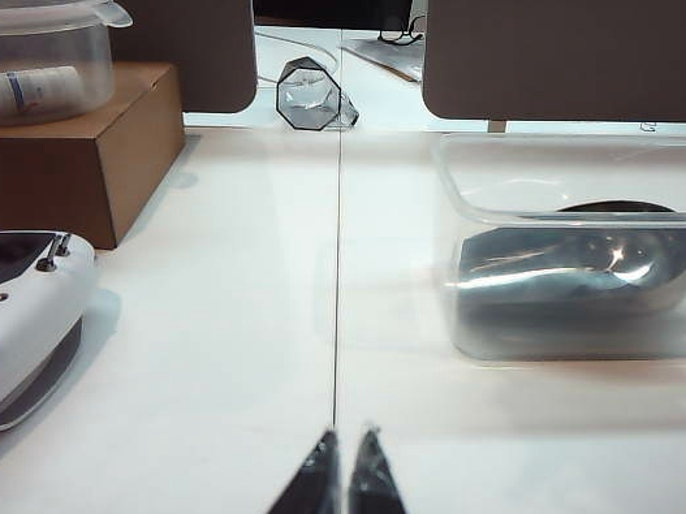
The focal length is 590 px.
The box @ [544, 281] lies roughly 0.25 meters from the fingertips.
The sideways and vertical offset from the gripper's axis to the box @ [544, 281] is 0.08 meters right and 0.11 meters down.
